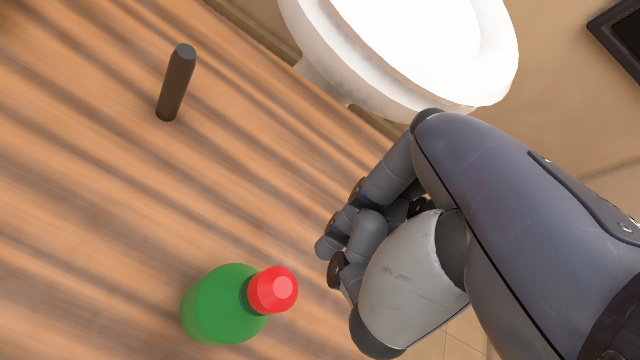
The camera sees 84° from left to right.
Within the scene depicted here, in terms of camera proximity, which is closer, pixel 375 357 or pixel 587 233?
pixel 587 233

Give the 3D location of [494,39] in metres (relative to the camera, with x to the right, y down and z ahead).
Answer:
(0.382, -0.308, 0.777)

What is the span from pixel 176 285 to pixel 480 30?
0.817 metres

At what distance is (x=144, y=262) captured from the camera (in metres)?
0.388

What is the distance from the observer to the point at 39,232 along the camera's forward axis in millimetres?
350

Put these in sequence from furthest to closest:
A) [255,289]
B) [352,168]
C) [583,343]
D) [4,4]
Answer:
[352,168] → [4,4] → [255,289] → [583,343]

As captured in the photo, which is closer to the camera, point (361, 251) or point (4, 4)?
point (361, 251)

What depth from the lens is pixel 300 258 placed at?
0.487 m

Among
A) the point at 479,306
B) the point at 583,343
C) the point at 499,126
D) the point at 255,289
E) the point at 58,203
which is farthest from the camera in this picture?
the point at 499,126

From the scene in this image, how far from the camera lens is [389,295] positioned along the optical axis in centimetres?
10.3

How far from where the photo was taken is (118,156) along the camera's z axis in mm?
415

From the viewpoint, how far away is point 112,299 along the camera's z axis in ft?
1.184

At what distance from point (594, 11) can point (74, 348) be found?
1.669 m

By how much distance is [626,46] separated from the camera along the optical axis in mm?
1291

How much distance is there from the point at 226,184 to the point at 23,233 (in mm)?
212

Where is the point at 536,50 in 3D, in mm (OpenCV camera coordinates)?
(854, -511, 1399)

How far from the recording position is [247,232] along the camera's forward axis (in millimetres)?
462

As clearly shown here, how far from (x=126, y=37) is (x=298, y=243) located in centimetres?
36.3

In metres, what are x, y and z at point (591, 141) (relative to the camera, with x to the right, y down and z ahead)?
(1.256, -0.178, 1.640)

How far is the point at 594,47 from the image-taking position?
52.23 inches

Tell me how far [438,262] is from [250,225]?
39.6 centimetres

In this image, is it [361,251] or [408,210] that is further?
[408,210]

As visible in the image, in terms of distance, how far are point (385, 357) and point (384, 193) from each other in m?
0.065
